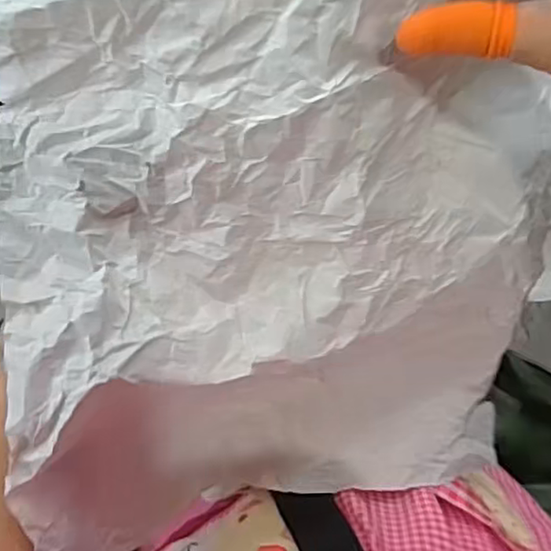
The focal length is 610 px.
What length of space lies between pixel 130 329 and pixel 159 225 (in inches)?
1.80

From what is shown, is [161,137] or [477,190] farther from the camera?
[477,190]

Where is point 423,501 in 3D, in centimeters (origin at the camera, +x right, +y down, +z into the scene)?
(9.3, 13.9, 41.6)

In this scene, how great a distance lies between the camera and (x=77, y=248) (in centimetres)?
24.8

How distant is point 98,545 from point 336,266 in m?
0.190

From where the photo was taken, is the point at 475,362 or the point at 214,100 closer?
the point at 214,100

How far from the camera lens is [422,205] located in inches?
11.75

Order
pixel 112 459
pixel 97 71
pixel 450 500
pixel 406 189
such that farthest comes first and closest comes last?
pixel 450 500 → pixel 112 459 → pixel 406 189 → pixel 97 71

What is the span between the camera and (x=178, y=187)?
0.254m

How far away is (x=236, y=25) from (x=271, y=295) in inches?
5.09

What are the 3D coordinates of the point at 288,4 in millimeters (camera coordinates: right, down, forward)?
(5, -103, 219)

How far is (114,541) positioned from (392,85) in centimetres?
27.7

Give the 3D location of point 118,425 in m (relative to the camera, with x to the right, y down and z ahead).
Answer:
(-0.078, 0.072, 0.313)

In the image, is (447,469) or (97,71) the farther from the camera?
(447,469)

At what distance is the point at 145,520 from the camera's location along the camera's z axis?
14.50 inches

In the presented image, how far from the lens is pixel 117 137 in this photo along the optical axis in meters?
0.239

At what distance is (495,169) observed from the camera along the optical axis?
31.1cm

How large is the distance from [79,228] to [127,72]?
67 mm

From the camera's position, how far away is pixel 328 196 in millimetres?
272

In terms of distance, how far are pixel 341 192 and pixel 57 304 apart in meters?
0.130

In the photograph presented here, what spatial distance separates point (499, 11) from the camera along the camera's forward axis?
0.212 meters

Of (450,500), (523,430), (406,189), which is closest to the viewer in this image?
(406,189)

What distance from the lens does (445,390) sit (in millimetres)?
441
